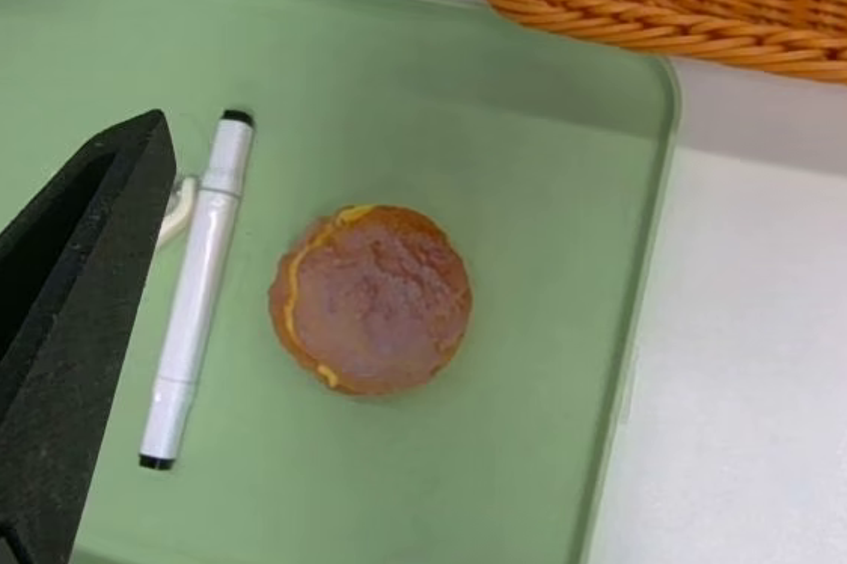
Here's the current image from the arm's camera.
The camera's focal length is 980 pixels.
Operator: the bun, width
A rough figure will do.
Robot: 7 cm
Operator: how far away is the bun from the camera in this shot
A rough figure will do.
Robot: 35 cm
